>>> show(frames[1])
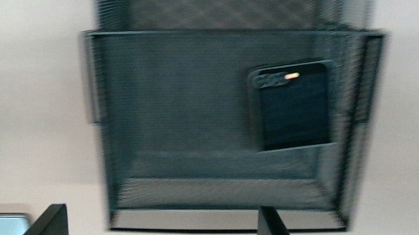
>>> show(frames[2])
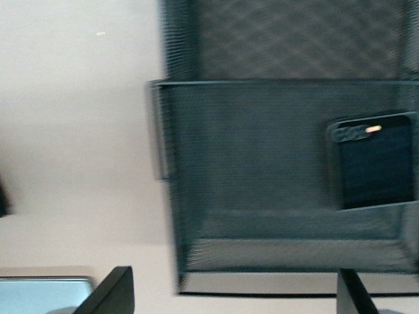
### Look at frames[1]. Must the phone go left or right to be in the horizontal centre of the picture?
left

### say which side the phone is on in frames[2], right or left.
right

